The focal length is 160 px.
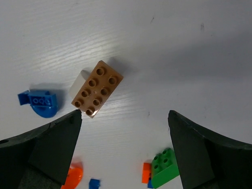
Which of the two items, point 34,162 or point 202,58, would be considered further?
point 202,58

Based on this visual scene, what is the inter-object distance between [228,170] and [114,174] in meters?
0.229

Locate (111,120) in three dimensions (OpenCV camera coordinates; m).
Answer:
(-0.020, 0.036, 0.221)

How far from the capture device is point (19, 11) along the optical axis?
18.7 centimetres

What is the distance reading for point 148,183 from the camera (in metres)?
0.233

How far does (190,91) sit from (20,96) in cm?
21.7

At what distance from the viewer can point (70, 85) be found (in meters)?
0.212

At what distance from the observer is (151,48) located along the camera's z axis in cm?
18.1

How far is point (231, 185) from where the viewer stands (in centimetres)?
6.0

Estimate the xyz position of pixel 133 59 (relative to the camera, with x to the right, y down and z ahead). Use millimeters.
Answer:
(9, -41, 188)

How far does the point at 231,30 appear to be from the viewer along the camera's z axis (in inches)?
6.44

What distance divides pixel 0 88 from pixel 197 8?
0.274m

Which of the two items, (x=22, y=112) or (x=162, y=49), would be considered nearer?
(x=162, y=49)

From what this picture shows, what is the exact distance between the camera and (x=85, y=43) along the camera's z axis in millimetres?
189

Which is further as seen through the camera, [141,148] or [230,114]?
[141,148]

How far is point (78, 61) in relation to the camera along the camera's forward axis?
19.8 centimetres

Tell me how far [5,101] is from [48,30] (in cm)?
13.0
